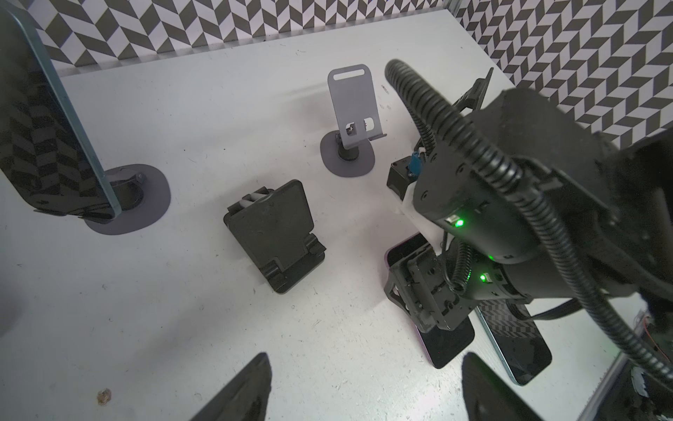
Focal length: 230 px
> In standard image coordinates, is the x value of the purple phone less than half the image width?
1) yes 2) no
2
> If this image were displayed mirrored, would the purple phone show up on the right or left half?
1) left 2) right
1
